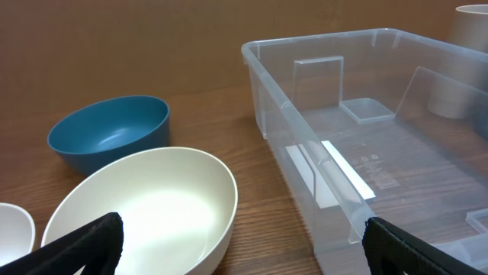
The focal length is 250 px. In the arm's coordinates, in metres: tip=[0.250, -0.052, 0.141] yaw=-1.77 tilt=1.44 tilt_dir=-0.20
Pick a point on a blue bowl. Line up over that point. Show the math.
Blue bowl: at (119, 127)
Spot straight below the gripper: below the image
Gap right in the image ≈ -0.232 m
Gap up in the image ≈ 0.318 m
Image right, in the arm's axes = (cos(yaw), sin(yaw)) = (cos(-1.77), sin(-1.77)) = (-0.198, -0.980)
Image up, in the arm's axes = (-sin(yaw), cos(yaw)) = (0.980, -0.198)
Move = gap right × image right + gap up × image up = -0.232 × (-0.198, -0.980) + 0.318 × (0.980, -0.198) = (0.358, 0.164) m
Target = tip + move = (0.250, -0.052) + (0.358, 0.164) = (0.608, 0.112) m
Distance to move = √(0.358² + 0.164²) = 0.394 m
Lined up already (within 0.02 m)? 0.394 ≥ 0.02, so no
